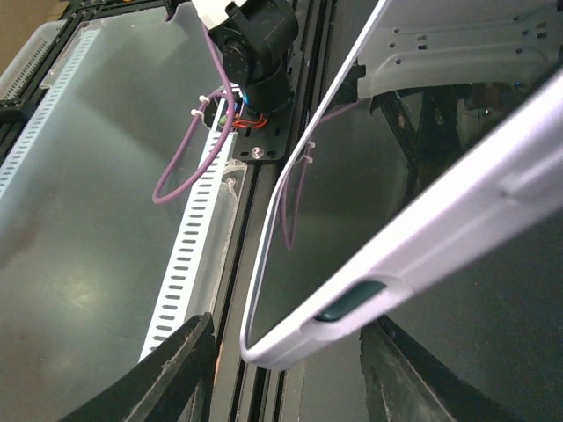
the point at (26,237) depth from viewpoint (inches) = 19.0
the point at (222,242) depth from viewpoint (inches) = 15.7
the point at (76,203) depth from viewpoint (inches) = 19.2
the point at (215,314) depth from viewpoint (inches) = 14.1
the point at (98,14) depth from viewpoint (inches) = 29.9
the point at (137,323) depth from viewpoint (inches) = 14.8
the point at (530,346) depth (from camera) (inches) = 10.9
